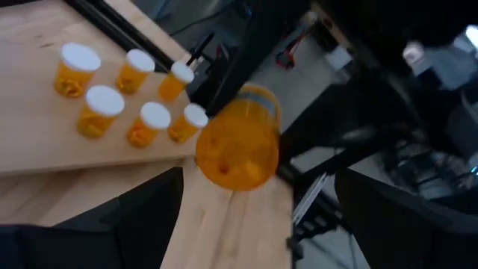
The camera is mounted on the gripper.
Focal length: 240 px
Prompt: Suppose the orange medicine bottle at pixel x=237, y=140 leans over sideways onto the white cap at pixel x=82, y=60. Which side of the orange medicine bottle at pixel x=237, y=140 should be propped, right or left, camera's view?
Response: Left

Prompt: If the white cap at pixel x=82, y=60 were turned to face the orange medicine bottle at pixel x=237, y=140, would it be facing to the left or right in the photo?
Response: Right

